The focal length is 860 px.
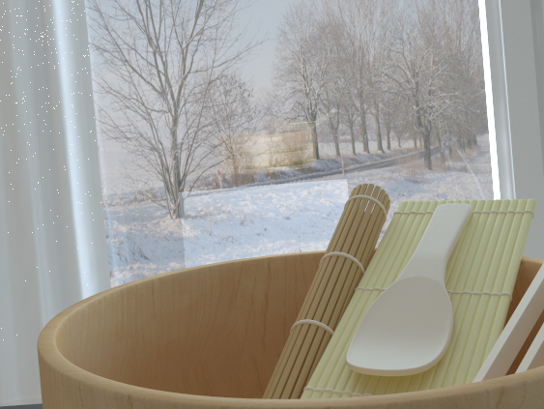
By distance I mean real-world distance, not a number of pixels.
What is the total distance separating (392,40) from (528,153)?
38 centimetres

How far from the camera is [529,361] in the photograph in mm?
522

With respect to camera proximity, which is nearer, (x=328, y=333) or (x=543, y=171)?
(x=328, y=333)

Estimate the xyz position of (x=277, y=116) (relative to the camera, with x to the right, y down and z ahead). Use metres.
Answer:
(0.01, -0.20, 1.92)

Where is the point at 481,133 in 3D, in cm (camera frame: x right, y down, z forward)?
(47, -16, 193)

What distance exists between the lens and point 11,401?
1754 mm

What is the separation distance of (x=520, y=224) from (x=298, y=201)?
1.25 metres

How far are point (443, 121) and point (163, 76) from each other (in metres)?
0.64

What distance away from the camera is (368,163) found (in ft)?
6.35

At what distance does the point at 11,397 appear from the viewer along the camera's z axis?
1756 millimetres

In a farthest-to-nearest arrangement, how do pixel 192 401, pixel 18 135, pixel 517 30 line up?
pixel 517 30, pixel 18 135, pixel 192 401

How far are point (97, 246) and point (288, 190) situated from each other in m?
0.44

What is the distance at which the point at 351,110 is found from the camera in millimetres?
1920

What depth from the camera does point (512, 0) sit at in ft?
6.12

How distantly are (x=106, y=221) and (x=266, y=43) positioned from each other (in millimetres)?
543

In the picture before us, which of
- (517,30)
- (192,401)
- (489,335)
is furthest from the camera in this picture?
(517,30)

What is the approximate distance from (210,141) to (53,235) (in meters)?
0.40

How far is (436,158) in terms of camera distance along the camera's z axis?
1.94m

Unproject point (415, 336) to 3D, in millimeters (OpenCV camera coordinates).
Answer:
(96, 88, 597)

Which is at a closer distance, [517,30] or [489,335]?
[489,335]

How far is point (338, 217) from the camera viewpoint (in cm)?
195

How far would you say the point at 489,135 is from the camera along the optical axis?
6.35 feet
